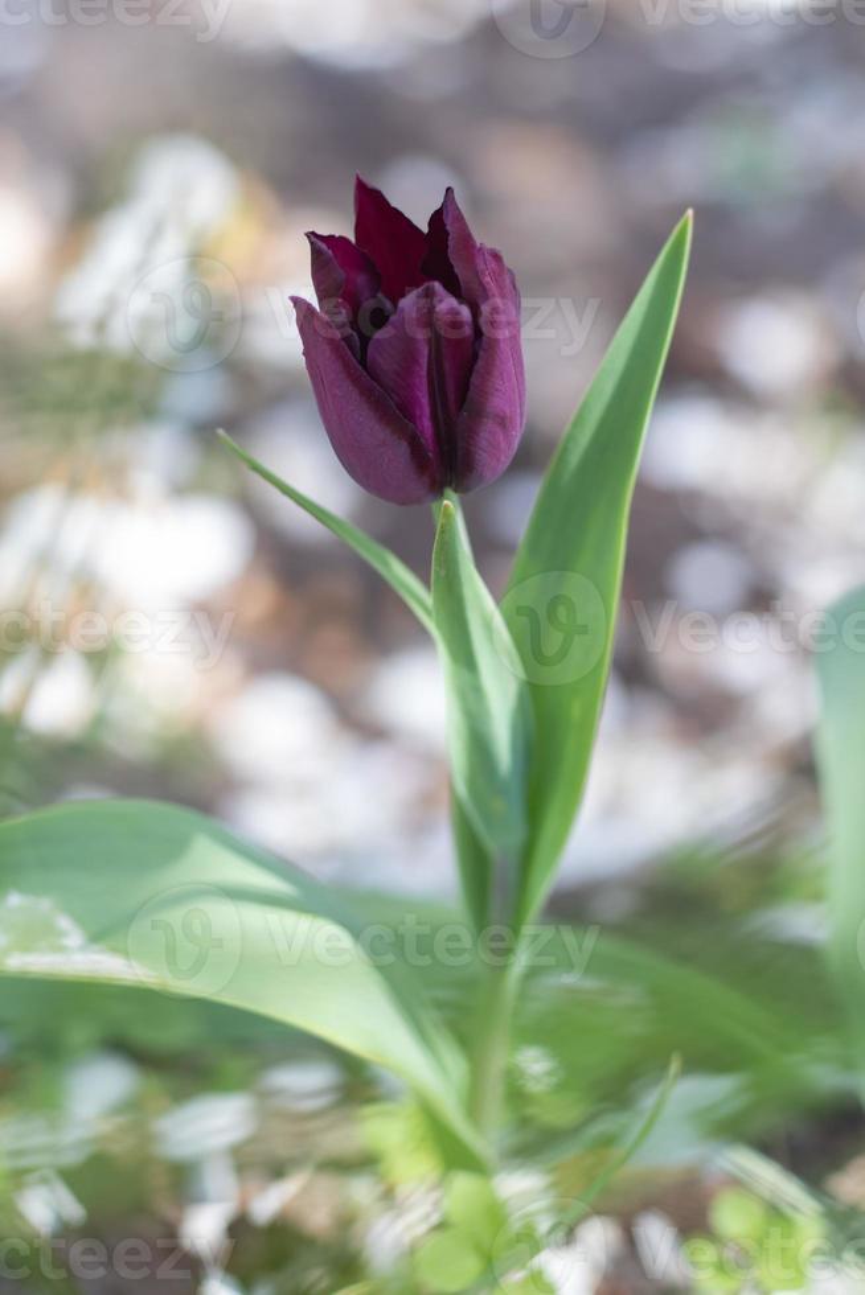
**Question:** Checking: how far is the tulip petal at pixel (492,361) from my camera right now?
Options: 65.7 cm | 34.5 cm
**Answer:** 34.5 cm

**Question:** How far from the camera would you say the dark purple flower at pixel (414,352) is?
Options: 64.2 cm | 34.2 cm | 9.7 cm | 18.3 cm
**Answer:** 34.2 cm

**Question:** What's the distance from my viewpoint to the green foliage at pixel (587,559)?
Options: 38.6 cm | 24.2 cm
**Answer:** 38.6 cm

